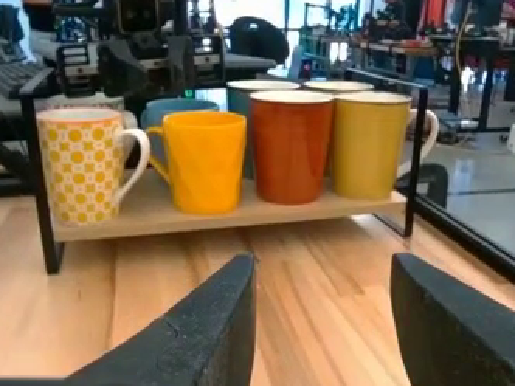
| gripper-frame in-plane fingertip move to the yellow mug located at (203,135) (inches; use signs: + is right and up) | (-3, -3) |
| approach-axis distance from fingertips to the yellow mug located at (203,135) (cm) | 39 |
